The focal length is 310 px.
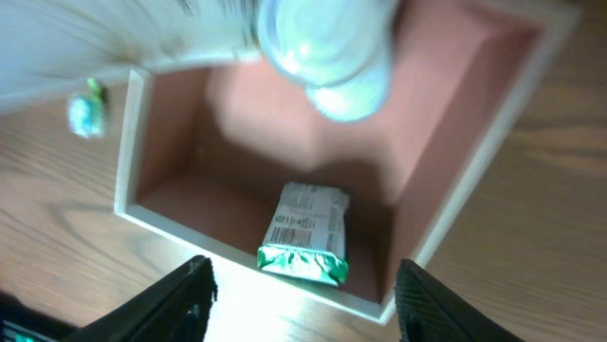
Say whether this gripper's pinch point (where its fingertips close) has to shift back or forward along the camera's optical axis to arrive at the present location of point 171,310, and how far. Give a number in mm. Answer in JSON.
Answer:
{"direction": "back", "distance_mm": 27}

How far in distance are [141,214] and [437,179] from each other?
0.197 m

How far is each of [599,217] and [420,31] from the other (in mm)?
206

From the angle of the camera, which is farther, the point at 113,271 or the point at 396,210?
the point at 113,271

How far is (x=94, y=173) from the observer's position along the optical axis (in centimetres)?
30.8

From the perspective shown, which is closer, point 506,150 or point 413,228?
point 413,228

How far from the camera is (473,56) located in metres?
0.219

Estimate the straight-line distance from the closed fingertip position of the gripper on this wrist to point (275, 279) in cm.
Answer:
11.9

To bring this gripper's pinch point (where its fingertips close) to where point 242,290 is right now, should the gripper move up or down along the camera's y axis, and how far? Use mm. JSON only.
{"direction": "down", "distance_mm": 92}

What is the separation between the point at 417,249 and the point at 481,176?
4.28 inches

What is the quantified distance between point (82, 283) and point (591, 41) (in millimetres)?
532

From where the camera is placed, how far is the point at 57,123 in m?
0.297

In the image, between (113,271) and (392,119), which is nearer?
(392,119)

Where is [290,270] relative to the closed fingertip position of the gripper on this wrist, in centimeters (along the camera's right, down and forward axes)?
(-0.6, 3.1, 10.7)

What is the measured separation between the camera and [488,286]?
0.912 ft

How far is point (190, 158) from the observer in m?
0.274

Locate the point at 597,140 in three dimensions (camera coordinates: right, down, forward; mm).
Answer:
(219, -22, 226)

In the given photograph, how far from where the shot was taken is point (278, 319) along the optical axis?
0.329 meters

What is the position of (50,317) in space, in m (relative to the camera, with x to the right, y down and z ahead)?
(-0.322, 0.190, 0.393)

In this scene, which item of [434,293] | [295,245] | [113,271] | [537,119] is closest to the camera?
[434,293]

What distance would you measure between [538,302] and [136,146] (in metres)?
0.355

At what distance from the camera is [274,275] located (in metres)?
0.207

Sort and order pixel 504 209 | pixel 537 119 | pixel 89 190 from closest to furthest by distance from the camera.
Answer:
pixel 537 119, pixel 504 209, pixel 89 190

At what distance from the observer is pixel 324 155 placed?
0.262 metres

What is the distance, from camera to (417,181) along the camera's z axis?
0.233m

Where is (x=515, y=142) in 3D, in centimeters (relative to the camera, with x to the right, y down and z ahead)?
(16.6, -2.1, 23.6)

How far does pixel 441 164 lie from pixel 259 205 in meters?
0.158
